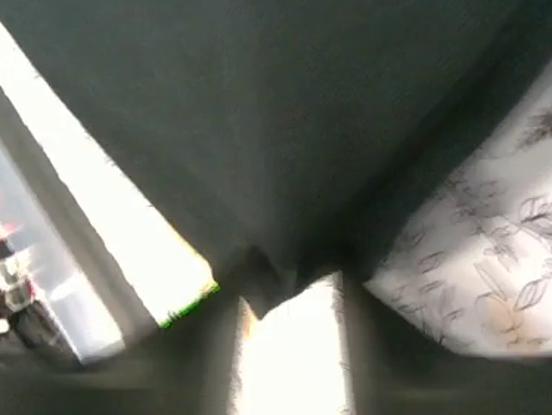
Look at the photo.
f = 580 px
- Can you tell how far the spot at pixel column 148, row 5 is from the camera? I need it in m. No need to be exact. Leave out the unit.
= 0.12
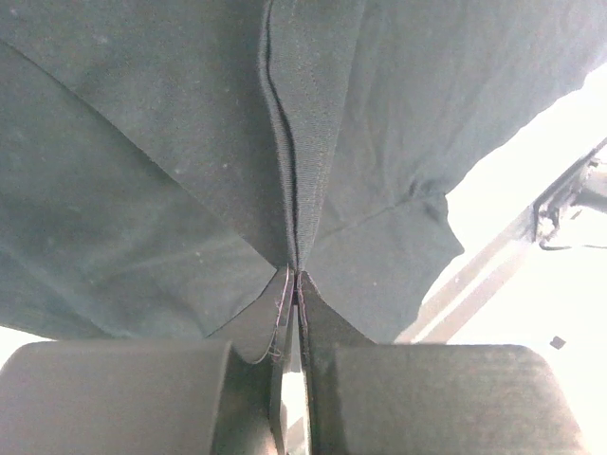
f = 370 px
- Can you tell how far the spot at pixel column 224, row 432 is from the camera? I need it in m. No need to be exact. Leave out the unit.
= 0.03
